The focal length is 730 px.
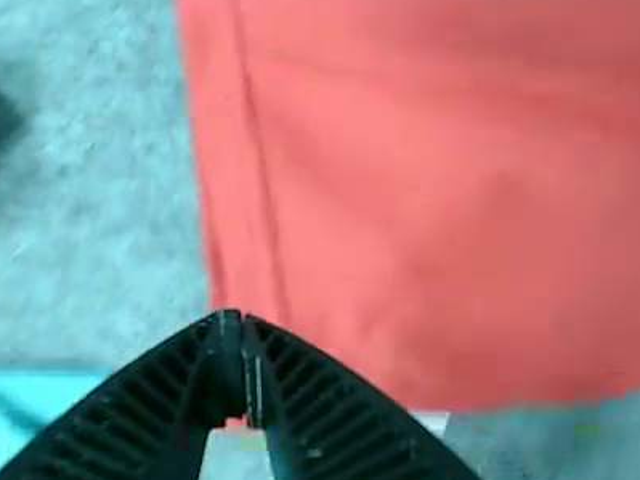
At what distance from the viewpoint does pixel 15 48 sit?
0.219 metres

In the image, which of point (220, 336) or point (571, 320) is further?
point (571, 320)

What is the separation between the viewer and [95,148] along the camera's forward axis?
0.224 m

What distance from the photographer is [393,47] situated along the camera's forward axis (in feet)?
0.719

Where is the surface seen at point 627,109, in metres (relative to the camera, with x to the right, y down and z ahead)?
(0.093, -0.040, 0.228)

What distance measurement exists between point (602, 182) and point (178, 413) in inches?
6.86

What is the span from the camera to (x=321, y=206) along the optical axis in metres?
0.228

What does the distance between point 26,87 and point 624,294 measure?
202 mm

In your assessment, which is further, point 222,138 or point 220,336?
point 222,138

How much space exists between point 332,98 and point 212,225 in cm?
5.5

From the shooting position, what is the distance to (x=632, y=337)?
24.9 centimetres

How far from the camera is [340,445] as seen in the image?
9.6 centimetres

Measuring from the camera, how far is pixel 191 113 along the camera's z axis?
0.728ft

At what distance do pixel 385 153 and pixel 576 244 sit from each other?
0.223ft

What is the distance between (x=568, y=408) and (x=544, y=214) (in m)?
0.071

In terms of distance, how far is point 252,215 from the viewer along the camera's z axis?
22.8 centimetres

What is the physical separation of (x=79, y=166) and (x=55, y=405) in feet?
0.260

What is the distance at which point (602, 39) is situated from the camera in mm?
222

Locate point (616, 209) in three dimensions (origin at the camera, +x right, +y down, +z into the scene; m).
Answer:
(0.093, -0.010, 0.236)

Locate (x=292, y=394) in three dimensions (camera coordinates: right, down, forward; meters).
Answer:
(-0.004, 0.023, 0.110)
